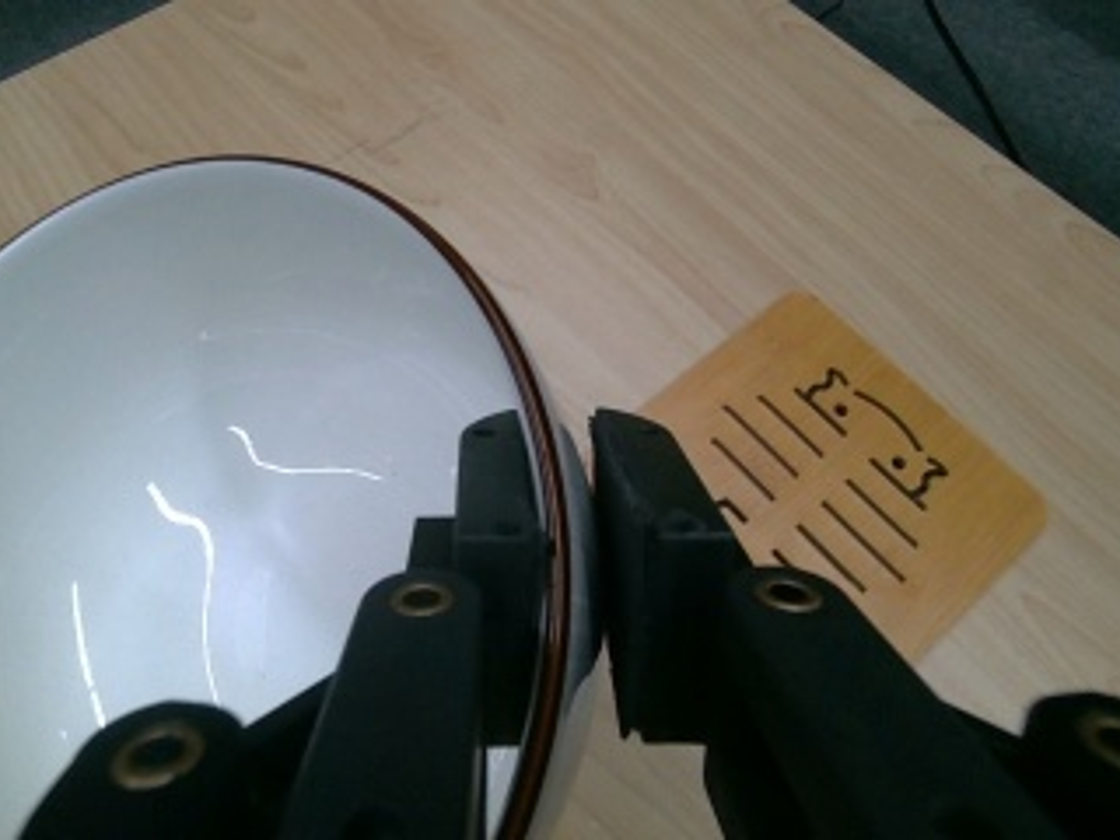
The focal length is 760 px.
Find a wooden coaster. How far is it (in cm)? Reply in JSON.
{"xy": [869, 498], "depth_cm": 30.5}
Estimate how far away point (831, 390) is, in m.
0.324
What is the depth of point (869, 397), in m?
0.323
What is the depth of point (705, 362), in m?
0.330
